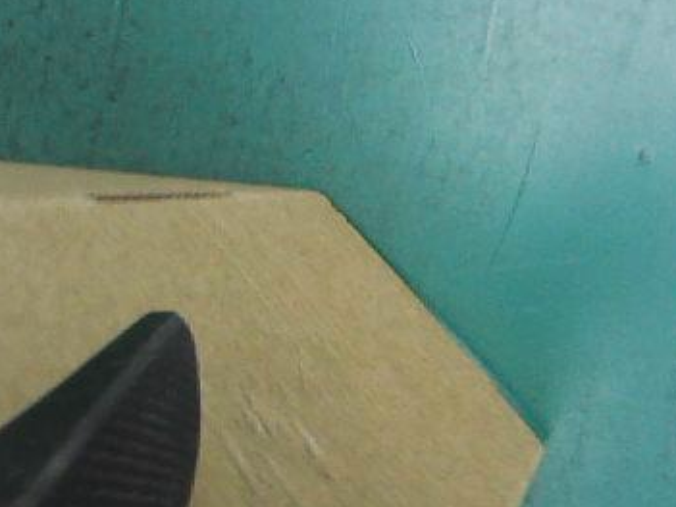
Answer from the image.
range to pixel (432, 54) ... 0.284 meters
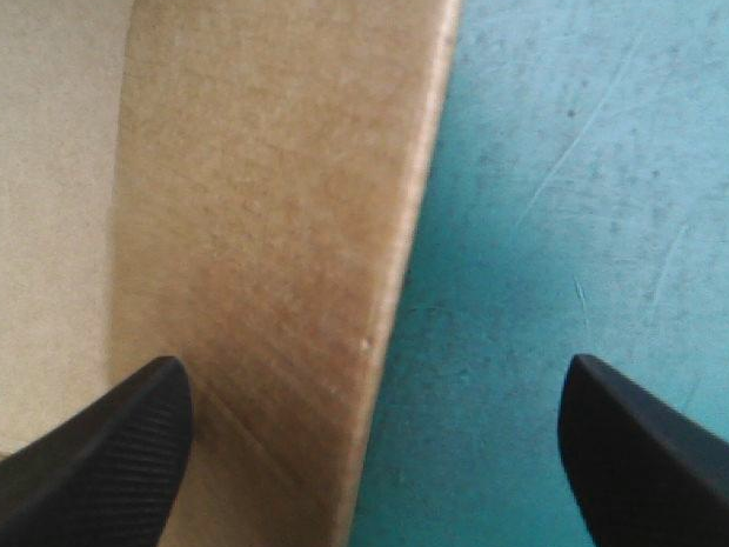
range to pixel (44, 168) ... 0.206 meters
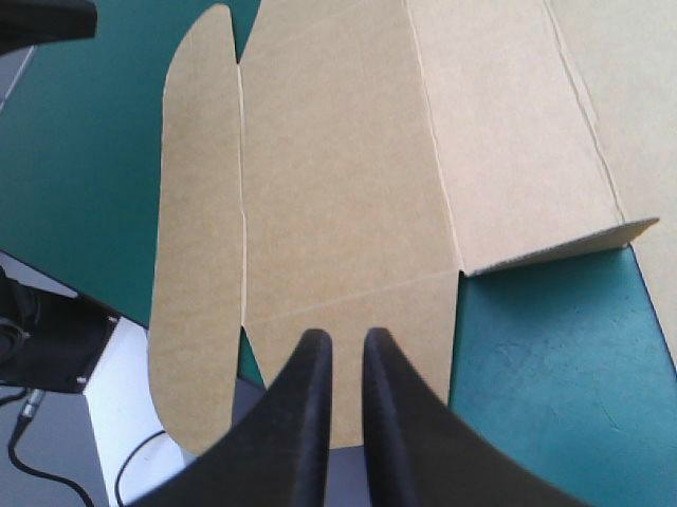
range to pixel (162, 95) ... 0.572 meters
